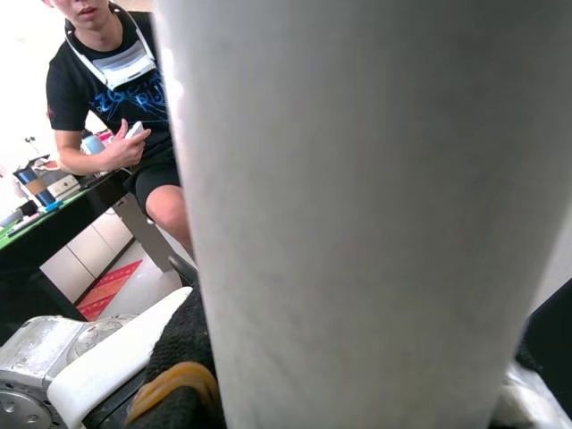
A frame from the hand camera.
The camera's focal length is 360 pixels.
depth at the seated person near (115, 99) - 39.7 inches
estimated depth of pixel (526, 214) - 1.9 inches
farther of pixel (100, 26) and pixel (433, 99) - pixel (100, 26)
